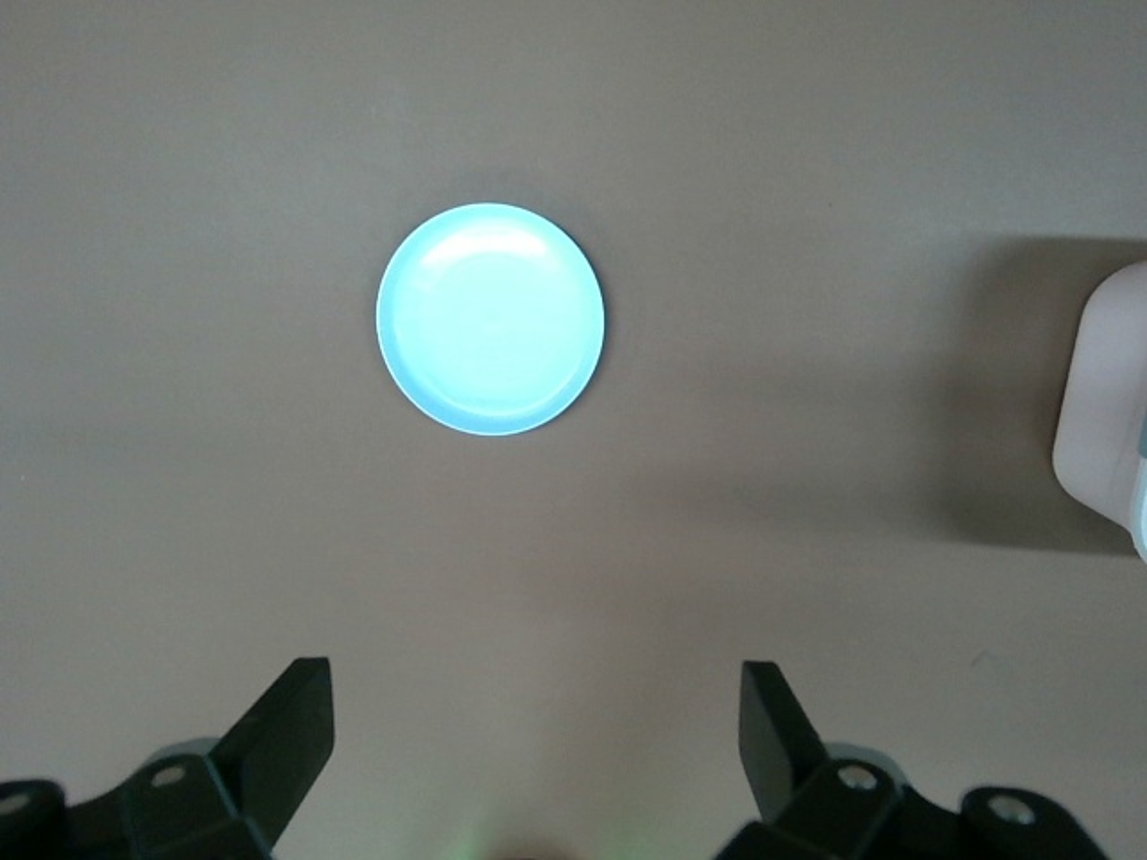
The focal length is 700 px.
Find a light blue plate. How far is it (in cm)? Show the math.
Pixel: (491, 312)
Edges: (490, 205), (490, 434)
Apparent span = 434 - 205 = 229 px
Actual span ~ 18.5 cm
Distance from the camera = focal length * actual span / apparent span = 700 * 18.5 / 229 = 56.6 cm
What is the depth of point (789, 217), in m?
0.549
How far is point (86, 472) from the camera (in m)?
0.629
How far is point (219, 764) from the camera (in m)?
0.114
